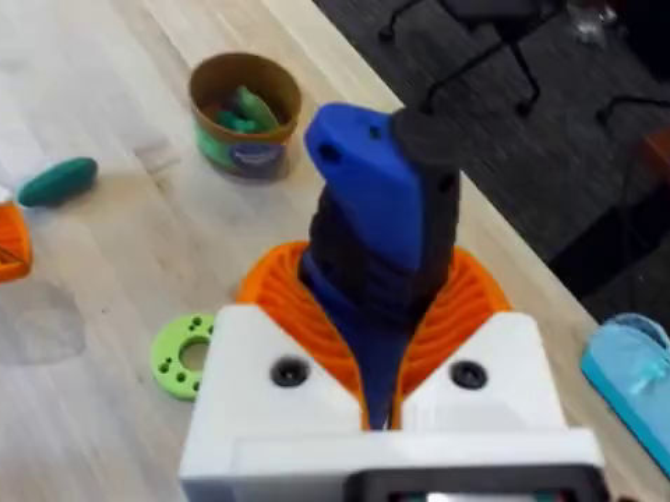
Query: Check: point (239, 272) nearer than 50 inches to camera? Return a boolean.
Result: True
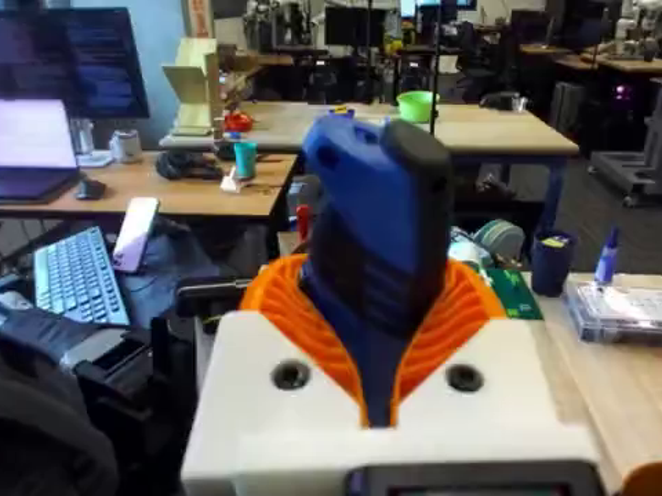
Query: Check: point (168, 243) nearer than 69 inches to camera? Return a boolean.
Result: True
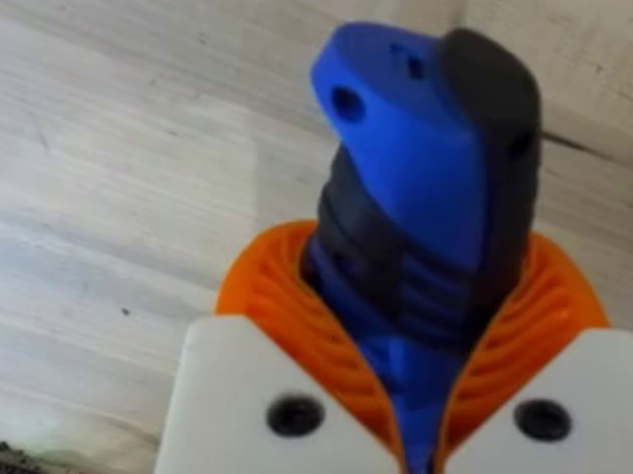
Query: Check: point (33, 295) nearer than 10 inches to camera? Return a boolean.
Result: False
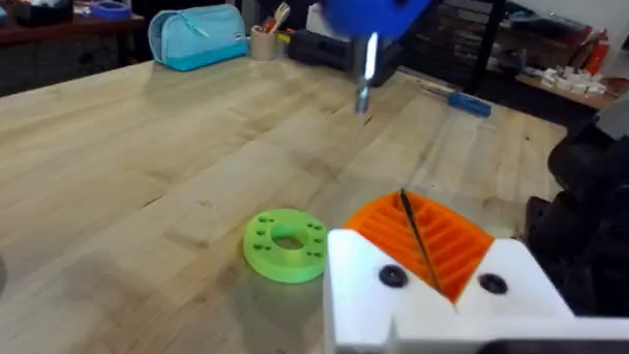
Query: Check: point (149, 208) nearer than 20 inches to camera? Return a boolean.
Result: True
